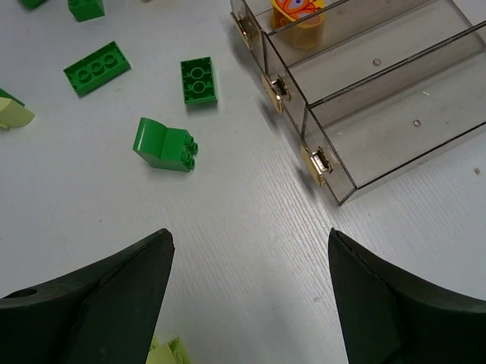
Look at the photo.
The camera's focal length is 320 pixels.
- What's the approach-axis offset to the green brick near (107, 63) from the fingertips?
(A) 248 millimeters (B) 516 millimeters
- (A)
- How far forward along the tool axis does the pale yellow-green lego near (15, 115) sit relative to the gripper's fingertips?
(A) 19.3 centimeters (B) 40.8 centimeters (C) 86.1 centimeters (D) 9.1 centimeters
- (A)
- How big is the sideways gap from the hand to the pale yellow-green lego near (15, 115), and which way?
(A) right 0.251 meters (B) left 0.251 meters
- (B)
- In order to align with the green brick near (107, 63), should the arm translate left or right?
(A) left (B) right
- (A)
